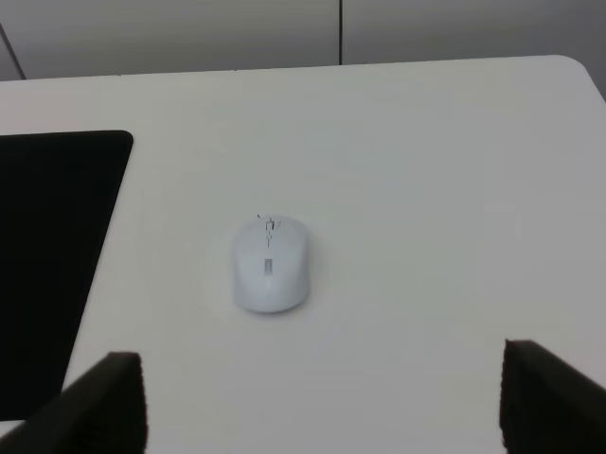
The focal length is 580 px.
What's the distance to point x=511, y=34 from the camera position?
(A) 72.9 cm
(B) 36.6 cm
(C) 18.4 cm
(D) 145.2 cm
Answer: (A)
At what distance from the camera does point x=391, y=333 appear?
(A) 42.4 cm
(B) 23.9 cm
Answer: (A)
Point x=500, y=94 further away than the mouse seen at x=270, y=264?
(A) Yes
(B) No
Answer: (A)
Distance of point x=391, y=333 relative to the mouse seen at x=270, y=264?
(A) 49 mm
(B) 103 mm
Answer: (B)
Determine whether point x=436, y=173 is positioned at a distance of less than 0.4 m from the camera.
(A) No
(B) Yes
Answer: (A)
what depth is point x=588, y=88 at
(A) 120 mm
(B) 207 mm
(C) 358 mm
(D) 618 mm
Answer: (D)
